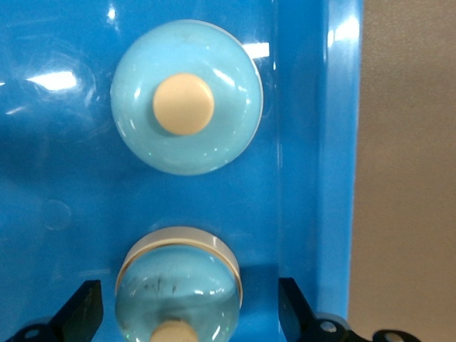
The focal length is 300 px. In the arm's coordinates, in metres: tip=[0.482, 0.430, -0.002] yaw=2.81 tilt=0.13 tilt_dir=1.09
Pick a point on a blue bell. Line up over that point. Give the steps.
Blue bell: at (178, 286)
Where the gripper would land: (189, 284)
Offset right in the picture ≈ -0.002 m
Offset up in the picture ≈ 0.021 m
Picture right, in the arm's axes = (cos(yaw), sin(yaw)) = (cos(2.81), sin(2.81)) = (-0.946, 0.326)
Picture up, in the arm's axes = (-sin(yaw), cos(yaw)) = (-0.326, -0.946)
Move = offset right × picture right + offset up × picture up = -0.002 × (-0.946, 0.326) + 0.021 × (-0.326, -0.946) = (-0.005, -0.021) m
Goal = tip + move = (0.482, 0.430) + (-0.005, -0.021) = (0.477, 0.409) m
Length of the move = √((-0.005)² + (-0.021)²) = 0.022 m
Lined up already (within 0.02 m)? 0.022 ≥ 0.02, so no
